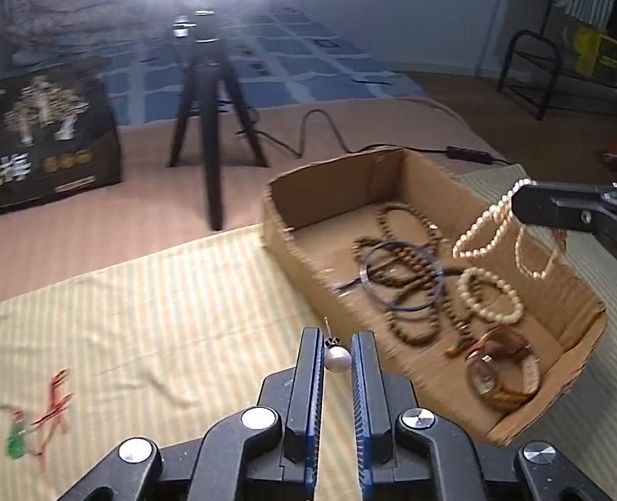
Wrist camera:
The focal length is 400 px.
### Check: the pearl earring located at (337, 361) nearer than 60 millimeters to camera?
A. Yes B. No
B.

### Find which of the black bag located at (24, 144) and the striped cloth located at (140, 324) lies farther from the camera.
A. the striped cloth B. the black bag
B.

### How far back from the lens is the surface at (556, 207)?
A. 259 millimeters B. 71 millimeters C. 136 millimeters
C.

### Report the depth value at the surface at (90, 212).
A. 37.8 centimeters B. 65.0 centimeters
A.

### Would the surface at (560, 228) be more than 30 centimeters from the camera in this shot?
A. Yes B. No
B.

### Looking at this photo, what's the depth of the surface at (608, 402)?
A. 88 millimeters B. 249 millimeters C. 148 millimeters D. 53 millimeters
B.

